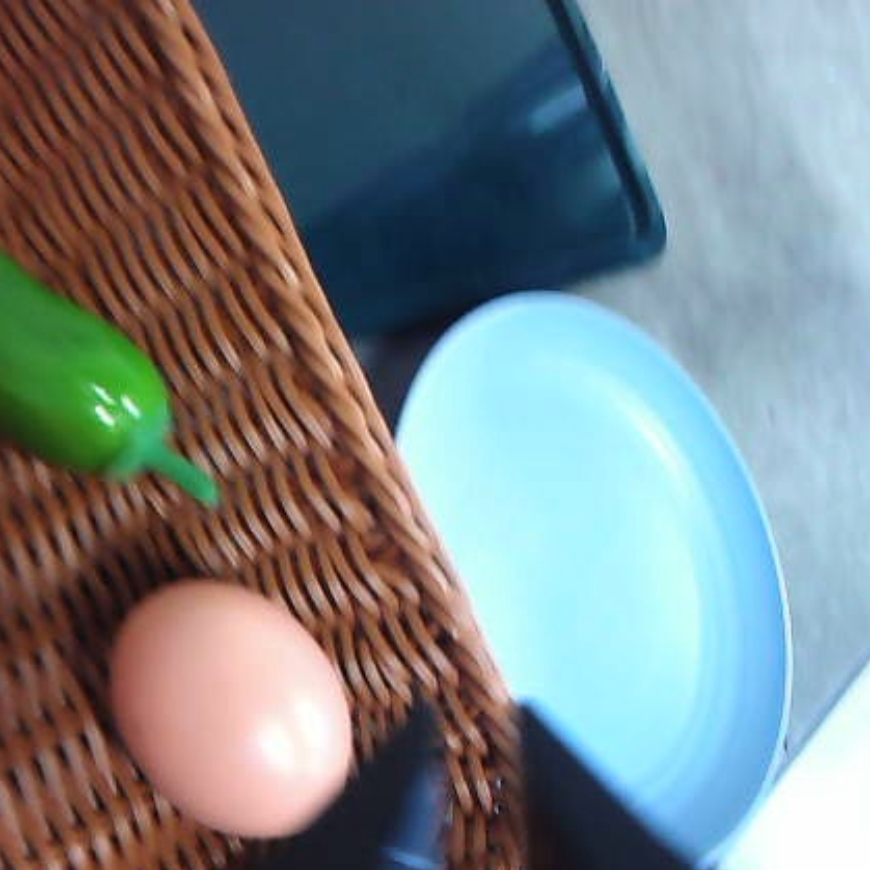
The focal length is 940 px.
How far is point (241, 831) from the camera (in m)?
0.20
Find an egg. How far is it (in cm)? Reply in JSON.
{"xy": [227, 700], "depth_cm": 19.6}
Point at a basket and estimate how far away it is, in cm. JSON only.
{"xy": [75, 129], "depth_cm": 22.3}
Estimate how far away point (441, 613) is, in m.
0.22
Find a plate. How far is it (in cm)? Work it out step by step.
Location: (582, 478)
Edges: (500, 300), (739, 821)
Size in pixels = sqrt((739 - 500)**2 + (821 - 300)**2) = 573 px
True size ~ 20.8 cm
Depth = focal length * true size / size in pixels = 940 * 20.8 / 573 = 34.1 cm
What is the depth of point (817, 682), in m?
0.44
